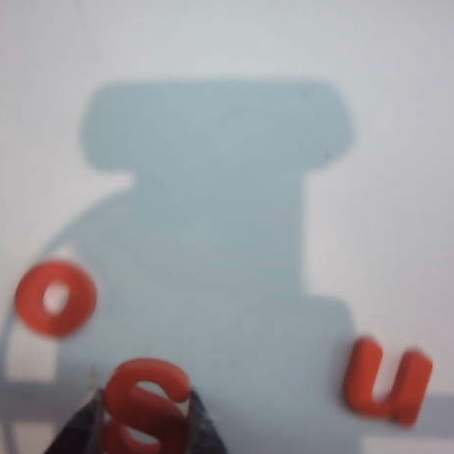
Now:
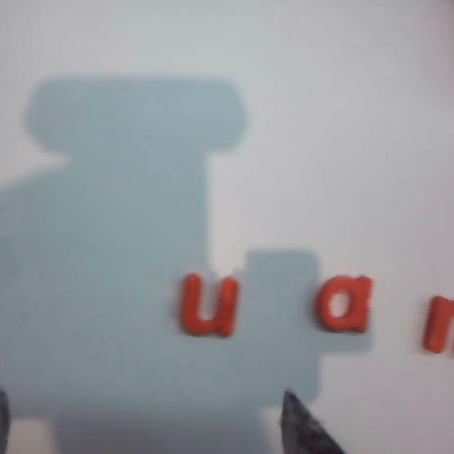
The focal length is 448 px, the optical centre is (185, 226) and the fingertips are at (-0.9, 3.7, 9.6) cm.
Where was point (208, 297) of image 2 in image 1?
[385, 371]
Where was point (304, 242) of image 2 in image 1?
out of view
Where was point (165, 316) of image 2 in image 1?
[325, 384]
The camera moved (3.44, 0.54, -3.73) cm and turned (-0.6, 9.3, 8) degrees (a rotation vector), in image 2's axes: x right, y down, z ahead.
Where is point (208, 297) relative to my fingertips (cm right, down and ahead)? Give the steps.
Match in image 1: (385, 371)
Lens distortion: small
With the camera's turn undone = (385, 371) rotated by (0.6, -9.3, -8) degrees = (319, 335)
Disparity in x = 319 - 208 = 111 px
Pixels from centre = 319 - 185 = 134 px
Depth = (focal length × move right - pixels from centre × move ahead) / disparity = (448 × 3.44 - 134 × (-3.73)) / 111 = (1541.12 - (-499.82)) / 111 = 2040.94 / 111 = 18.4 cm
Right of the camera = (x - centre x) × depth / focal length = (208 - 185) × 18.4 / 448 = 0.9 cm
Down from the camera = (y - centre y) × depth / focal length = (297 - 226) × 18.4 / 448 = 2.9 cm
Offset = (right, down, depth) - fingertips = (0.9, 2.9, 18.4) - (-0.9, 3.7, 9.6) = (1.8, -0.8, 8.8) cm
Between the fingers? no
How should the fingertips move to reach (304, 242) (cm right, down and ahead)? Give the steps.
Match in image 1: out of view, so can't triangulate
Depth by eye ≈ 18.7 cm
Right of the camera = (x - centre x) × depth / focal length = (304 - 185) × 18.7 / 448 = 5.0 cm
Down from the camera = (y - centre y) × depth / focal length = (242 - 226) × 18.7 / 448 = 0.7 cm
Offset = (right, down, depth) - fingertips = (5.0, 0.7, 18.7) - (-0.9, 3.7, 9.6) = (5.9, -3.0, 9.1) cm
Between the fingers? no
